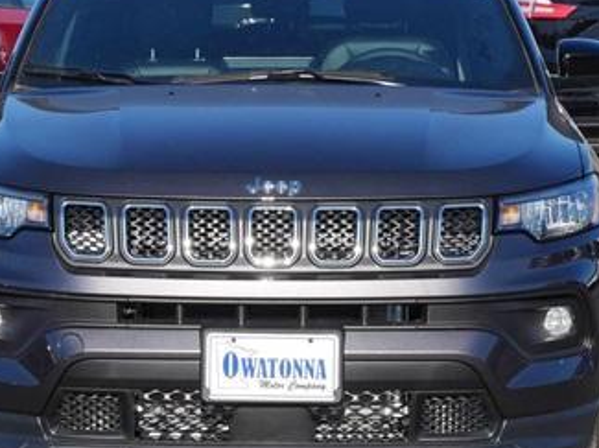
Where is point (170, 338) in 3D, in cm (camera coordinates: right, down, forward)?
(-30, 26, 500)

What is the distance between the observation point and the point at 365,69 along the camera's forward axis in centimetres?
637

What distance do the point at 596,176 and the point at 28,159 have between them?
1.44 meters

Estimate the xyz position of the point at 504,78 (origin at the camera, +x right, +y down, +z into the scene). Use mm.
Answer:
(593, -422, 6319)

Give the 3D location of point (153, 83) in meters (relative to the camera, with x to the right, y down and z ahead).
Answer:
(-0.42, -0.40, 6.22)

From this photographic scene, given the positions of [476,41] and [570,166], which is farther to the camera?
[476,41]

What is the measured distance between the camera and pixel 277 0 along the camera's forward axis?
6648 mm

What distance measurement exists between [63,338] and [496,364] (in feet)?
3.30

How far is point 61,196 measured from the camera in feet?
17.0

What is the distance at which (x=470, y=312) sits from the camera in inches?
199

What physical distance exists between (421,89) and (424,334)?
131 centimetres

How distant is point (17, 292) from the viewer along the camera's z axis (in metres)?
5.11

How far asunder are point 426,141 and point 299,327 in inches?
27.4

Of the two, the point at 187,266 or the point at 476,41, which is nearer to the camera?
the point at 187,266

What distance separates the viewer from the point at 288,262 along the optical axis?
5051 mm

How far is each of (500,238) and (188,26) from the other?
170cm

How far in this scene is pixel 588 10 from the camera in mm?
12842

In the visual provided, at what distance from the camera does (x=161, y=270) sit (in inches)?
199

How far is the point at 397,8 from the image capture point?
6635 millimetres

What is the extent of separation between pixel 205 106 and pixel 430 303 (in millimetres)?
1074

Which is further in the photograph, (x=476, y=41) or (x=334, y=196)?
(x=476, y=41)
